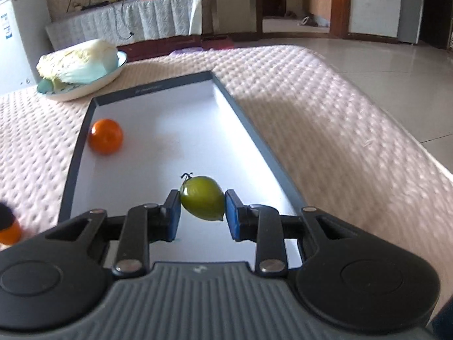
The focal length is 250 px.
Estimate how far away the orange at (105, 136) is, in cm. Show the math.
Actual size ≈ 4.2 cm
Opposite edges: (105, 118), (105, 155)
Size in pixels = 155 - 118 = 37 px
Depth = focal length × actual size / size in pixels = 250 × 4.2 / 37 = 28.4 cm
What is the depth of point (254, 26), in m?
2.04
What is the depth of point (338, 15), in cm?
207.3
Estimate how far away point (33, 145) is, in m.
0.31
